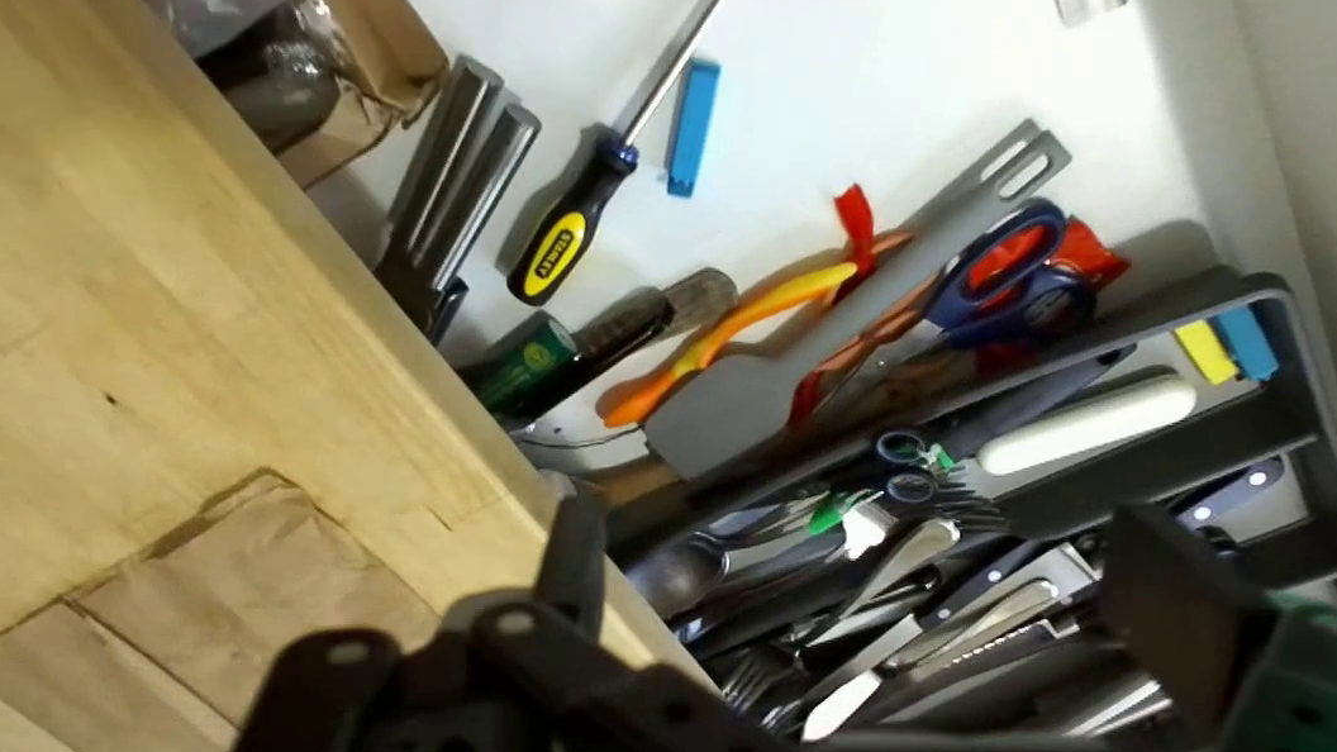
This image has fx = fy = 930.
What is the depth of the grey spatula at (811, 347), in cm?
46.4
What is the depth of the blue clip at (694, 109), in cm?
41.4
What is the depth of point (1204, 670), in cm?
12.9
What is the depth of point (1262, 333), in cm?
43.6
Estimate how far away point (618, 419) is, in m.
0.52
